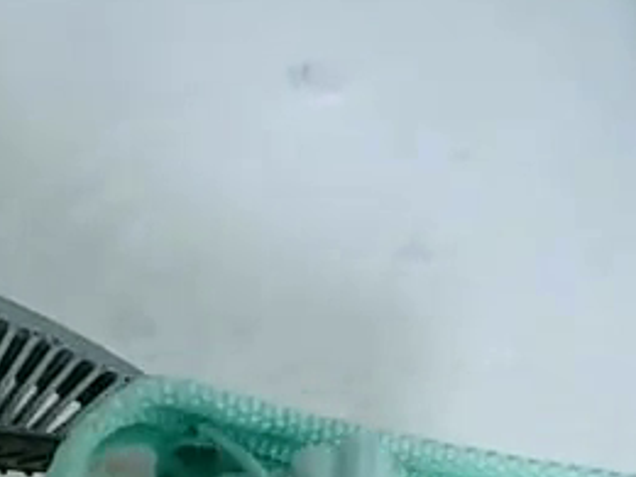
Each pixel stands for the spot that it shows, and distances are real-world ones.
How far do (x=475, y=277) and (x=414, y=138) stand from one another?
6.9 cm

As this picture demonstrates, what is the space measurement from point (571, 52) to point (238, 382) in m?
0.245

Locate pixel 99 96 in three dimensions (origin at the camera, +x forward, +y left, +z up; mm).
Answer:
(434, 82, 53)

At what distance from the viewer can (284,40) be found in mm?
477

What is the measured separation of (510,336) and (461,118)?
0.348 ft

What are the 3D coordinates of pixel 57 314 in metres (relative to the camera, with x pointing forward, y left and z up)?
(0.380, 0.088, -0.026)

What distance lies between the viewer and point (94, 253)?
1.302ft

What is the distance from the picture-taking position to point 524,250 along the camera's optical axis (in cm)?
45.3

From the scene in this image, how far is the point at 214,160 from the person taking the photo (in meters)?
0.434

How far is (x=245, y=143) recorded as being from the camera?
44.2cm

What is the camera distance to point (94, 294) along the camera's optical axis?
388 mm

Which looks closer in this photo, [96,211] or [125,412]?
[125,412]

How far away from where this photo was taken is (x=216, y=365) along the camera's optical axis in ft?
1.267

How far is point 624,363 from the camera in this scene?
0.436 meters

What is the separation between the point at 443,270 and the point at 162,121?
0.123 m

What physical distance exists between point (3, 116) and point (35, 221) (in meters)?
0.045

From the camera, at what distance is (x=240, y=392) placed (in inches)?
15.08

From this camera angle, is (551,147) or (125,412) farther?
(551,147)

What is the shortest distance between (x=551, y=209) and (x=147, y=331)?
184 millimetres

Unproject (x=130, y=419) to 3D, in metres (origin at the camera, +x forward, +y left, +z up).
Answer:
(0.165, 0.028, -0.027)

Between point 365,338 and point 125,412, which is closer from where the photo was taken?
point 125,412
